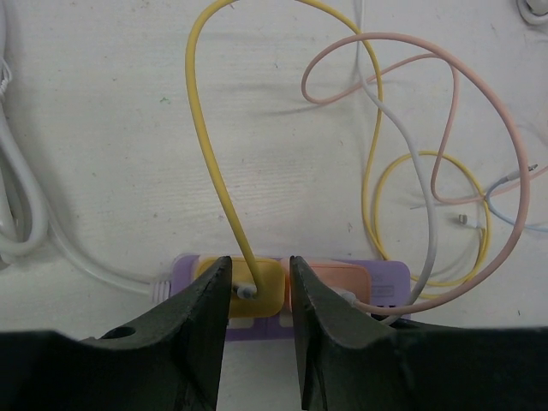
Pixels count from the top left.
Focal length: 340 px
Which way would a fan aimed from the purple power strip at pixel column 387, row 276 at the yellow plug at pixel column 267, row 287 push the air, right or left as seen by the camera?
left

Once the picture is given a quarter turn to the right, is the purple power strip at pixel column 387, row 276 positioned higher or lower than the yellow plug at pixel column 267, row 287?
lower

